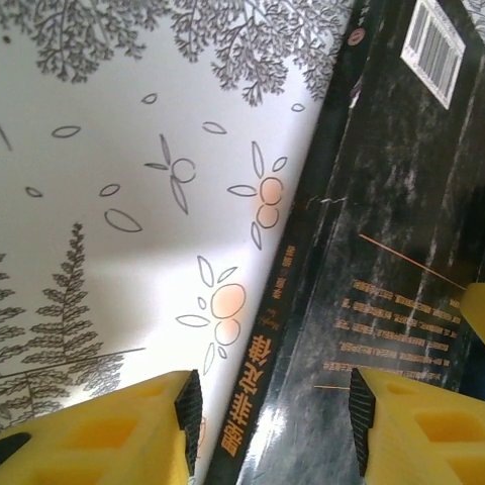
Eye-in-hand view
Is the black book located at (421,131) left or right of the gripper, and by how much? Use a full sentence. For the fingers to line up with the black book located at (421,131), the hand should shift 0.056 metres to the right.
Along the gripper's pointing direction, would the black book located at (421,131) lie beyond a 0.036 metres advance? yes
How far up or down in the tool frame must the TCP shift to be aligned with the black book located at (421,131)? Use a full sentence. The up/down move of the end effector in its own frame that lines it up with the black book located at (421,131) is 0.045 metres up.
